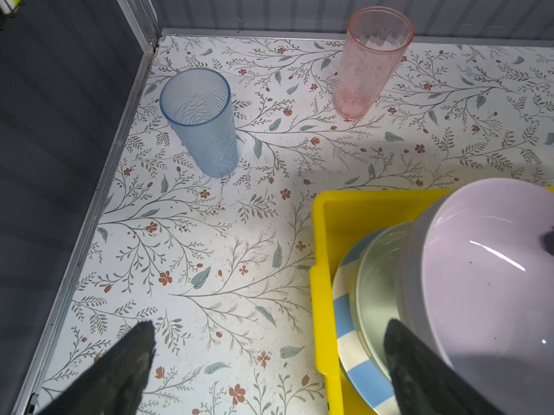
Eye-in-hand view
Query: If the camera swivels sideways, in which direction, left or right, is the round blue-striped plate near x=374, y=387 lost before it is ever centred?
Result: left
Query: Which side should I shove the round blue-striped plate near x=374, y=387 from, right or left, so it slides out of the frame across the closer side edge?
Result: left
